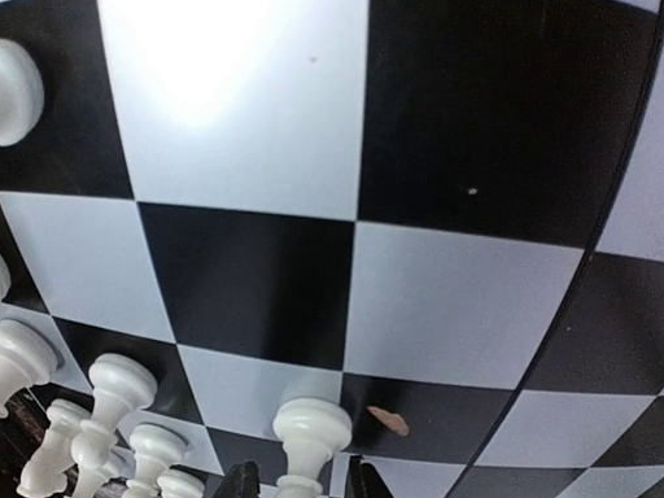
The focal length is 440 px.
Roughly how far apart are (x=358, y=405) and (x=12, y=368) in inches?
3.10

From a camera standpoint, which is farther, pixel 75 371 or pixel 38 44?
pixel 75 371

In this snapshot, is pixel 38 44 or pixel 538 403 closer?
pixel 38 44

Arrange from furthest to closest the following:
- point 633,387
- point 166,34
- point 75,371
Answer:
point 75,371
point 633,387
point 166,34

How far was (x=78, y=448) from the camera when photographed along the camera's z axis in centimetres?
7.1

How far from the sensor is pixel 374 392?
0.078 meters

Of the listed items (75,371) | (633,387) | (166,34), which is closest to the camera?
(166,34)

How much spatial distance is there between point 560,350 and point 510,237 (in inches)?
1.01

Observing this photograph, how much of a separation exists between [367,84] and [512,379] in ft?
0.181

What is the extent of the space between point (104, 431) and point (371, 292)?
0.060m

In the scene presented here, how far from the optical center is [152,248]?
0.212 feet

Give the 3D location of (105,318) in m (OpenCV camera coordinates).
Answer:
(-0.044, 0.013, 0.078)

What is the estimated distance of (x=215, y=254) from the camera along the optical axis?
0.064 meters

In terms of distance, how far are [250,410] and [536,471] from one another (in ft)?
0.231

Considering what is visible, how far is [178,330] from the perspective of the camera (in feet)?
0.249

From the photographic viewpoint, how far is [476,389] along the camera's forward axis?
0.074 metres

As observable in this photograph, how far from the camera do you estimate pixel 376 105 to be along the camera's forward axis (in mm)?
47

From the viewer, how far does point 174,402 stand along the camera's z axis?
9.3 cm

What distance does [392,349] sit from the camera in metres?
0.070

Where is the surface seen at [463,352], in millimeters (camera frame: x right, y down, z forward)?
(21, 16, 68)

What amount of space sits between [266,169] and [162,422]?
7.9cm

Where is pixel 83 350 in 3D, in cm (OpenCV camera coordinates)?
(-5.6, 2.3, 8.8)

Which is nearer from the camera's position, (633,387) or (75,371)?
(633,387)
